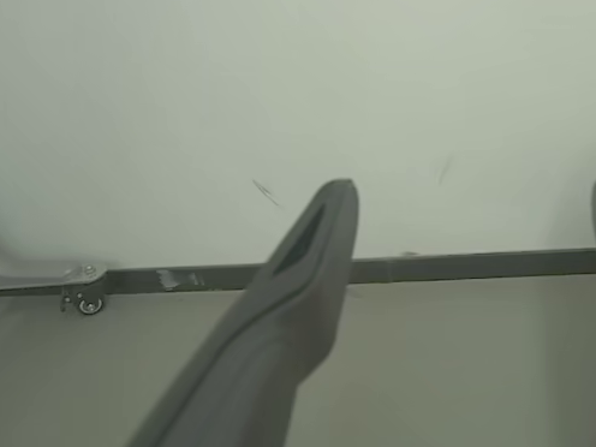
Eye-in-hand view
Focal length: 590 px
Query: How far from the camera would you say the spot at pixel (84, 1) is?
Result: 0.853 meters
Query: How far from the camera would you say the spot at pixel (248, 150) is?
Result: 0.907 meters
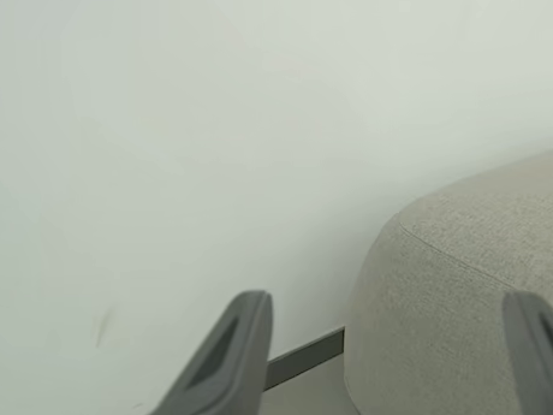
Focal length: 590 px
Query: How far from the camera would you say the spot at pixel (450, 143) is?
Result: 0.874 meters
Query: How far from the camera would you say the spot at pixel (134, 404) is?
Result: 0.735 meters
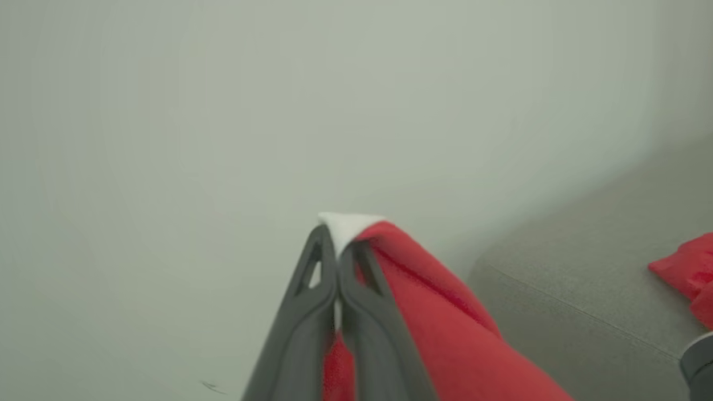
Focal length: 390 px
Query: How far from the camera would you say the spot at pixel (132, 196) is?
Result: 0.611 meters
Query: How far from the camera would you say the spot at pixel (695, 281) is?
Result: 0.456 meters
